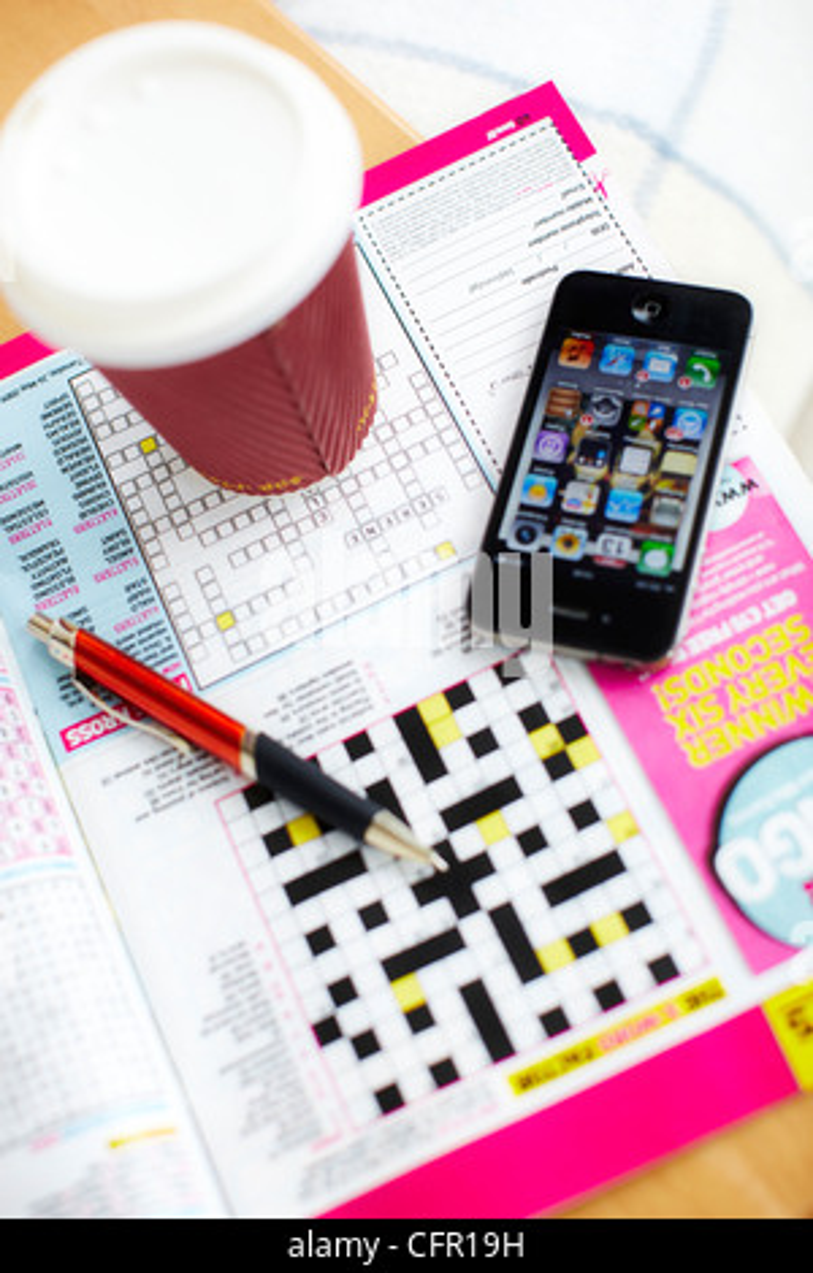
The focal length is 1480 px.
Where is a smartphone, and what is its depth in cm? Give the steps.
Location: (613, 469)
Edge pixels: (559, 651), (668, 283)
Size in pixels = √((668 − 559)² + (651 − 283)²) = 384 px
Real size ≈ 10.4 cm
Depth = focal length × real size / size in pixels = 1480 × 10.4 / 384 = 40.1 cm
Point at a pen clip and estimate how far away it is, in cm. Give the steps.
Location: (131, 721)
Edge pixels: (71, 681), (193, 751)
Size in pixels = √((193 − 71)² + (751 − 681)²) = 141 px
Real size ≈ 3.9 cm
Depth = focal length × real size / size in pixels = 1480 × 3.9 / 141 = 40.9 cm
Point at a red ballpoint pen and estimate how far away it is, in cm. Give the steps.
Location: (228, 740)
Edge pixels: (33, 621), (445, 865)
Size in pixels = √((445 − 33)² + (865 − 621)²) = 479 px
Real size ≈ 12.8 cm
Depth = focal length × real size / size in pixels = 1480 × 12.8 / 479 = 39.5 cm
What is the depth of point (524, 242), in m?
0.44
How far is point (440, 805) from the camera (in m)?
0.40
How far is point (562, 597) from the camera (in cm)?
39.4
